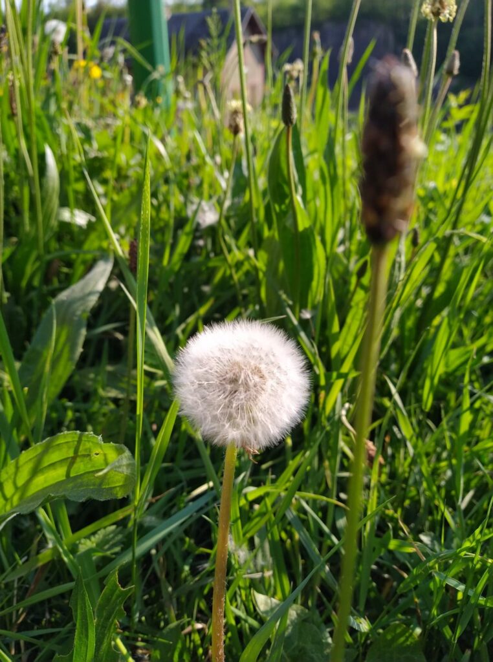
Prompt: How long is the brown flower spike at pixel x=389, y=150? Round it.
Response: About 4 cm

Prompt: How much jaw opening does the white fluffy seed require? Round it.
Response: About 4 cm

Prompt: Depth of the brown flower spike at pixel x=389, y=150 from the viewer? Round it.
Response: About 20 cm

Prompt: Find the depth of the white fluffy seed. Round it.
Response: About 29 cm

